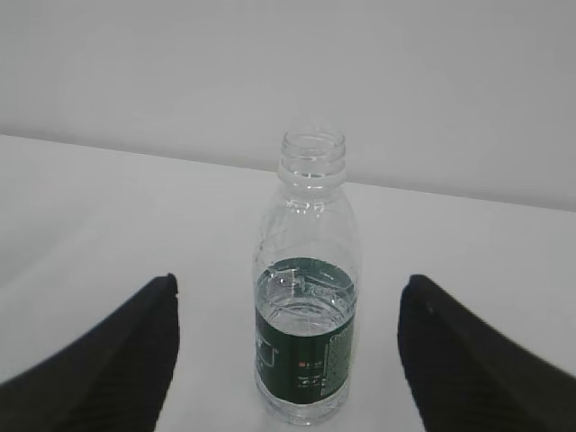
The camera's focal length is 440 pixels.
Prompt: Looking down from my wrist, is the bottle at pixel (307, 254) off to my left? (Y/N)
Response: N

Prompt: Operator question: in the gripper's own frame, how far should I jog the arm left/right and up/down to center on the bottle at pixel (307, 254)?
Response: It's 12mm to the right and 41mm down in the gripper's frame.

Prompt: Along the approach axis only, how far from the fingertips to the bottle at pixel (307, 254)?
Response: The bottle at pixel (307, 254): 87mm.

